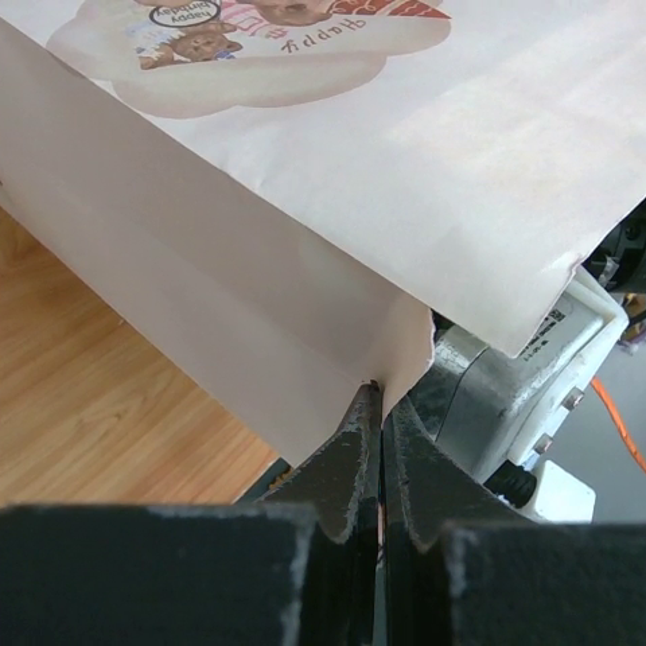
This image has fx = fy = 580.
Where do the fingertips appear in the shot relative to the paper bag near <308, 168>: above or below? The fingertips appear below the paper bag near <308, 168> in the shot.
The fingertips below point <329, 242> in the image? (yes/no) Yes.
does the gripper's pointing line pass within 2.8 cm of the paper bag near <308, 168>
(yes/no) No.
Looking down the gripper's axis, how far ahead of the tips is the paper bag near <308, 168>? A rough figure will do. Around 2 cm to go.
